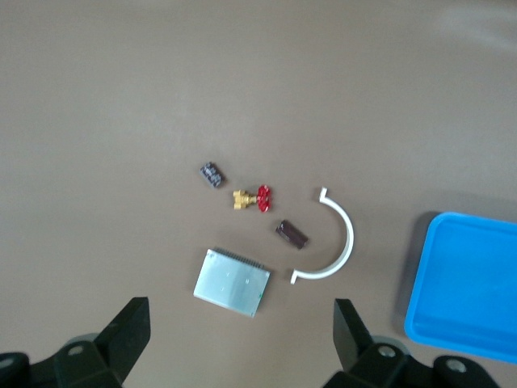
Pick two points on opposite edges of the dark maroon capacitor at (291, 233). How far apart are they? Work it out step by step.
Real span ~ 6.3 cm
Edges: (280, 224), (305, 245)
Apparent span = sqrt((305 - 280)**2 + (245 - 224)**2) = 33 px
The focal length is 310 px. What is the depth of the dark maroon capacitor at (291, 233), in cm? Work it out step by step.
Depth = focal length * real span / apparent span = 310 * 6.3 / 33 = 59.2 cm
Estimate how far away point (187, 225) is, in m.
0.650
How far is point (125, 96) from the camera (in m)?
0.633
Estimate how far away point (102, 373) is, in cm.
8.7
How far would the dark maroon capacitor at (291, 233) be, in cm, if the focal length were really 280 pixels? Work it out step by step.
Depth = focal length * real span / apparent span = 280 * 6.3 / 33 = 53.5 cm
